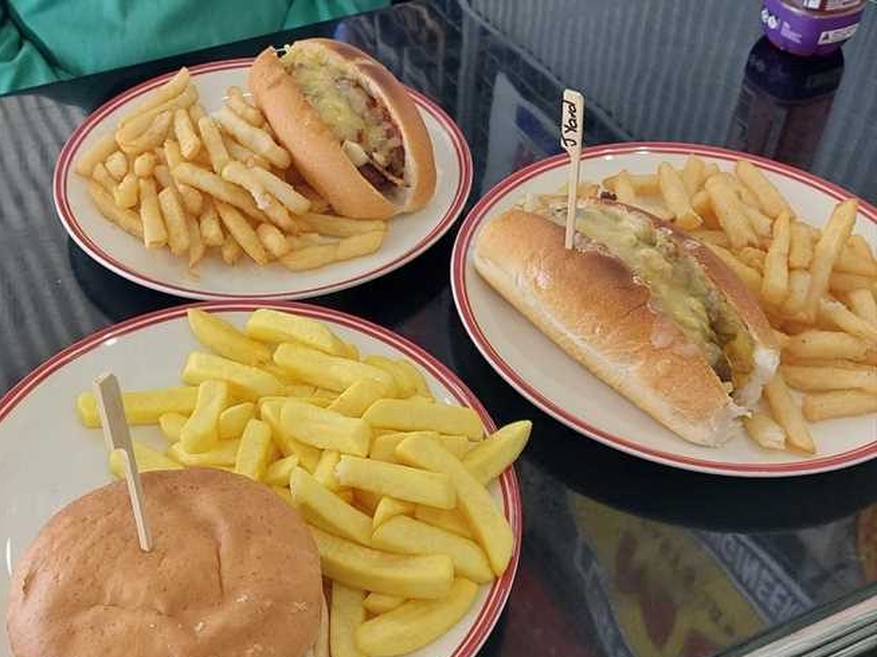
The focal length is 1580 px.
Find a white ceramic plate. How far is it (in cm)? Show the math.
Position in the image: (247, 272)
Edge pixels: (58, 211), (457, 211)
Size in the image = 457 - 58 = 399 px
True size: about 24.4 cm
Distance = focal length * true size / size in the image = 1580 * 24.4 / 399 = 96.6 cm
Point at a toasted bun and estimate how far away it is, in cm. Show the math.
Position in the image: (622, 321)
Edge pixels: (480, 233), (748, 405)
Size in the image = sqrt((748 - 480)^2 + (405 - 233)^2) = 318 px
True size: about 17.6 cm
Distance = focal length * true size / size in the image = 1580 * 17.6 / 318 = 87.4 cm
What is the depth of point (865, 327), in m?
0.868
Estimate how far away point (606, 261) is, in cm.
88.5
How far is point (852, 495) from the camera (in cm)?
82.9
